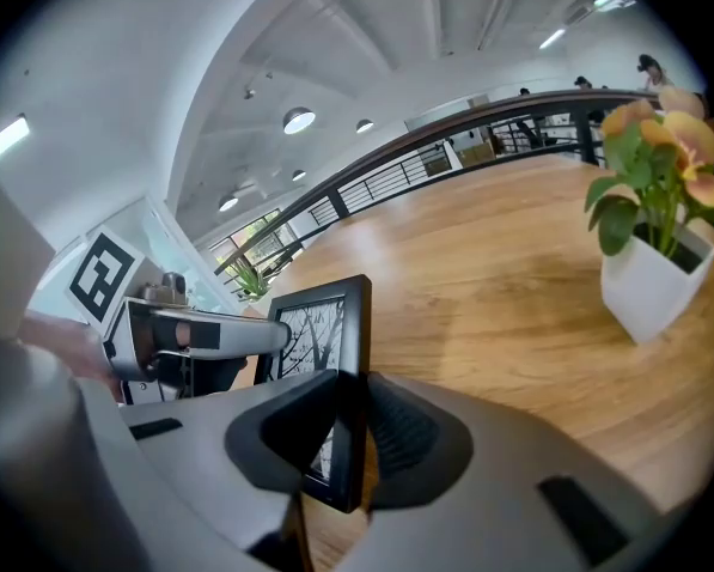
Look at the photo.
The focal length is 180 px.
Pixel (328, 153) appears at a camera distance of 4.836 meters.
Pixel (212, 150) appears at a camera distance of 2.429 meters.
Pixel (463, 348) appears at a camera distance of 0.124 meters.
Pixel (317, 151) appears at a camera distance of 4.711 meters.
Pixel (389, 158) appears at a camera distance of 0.701 meters.
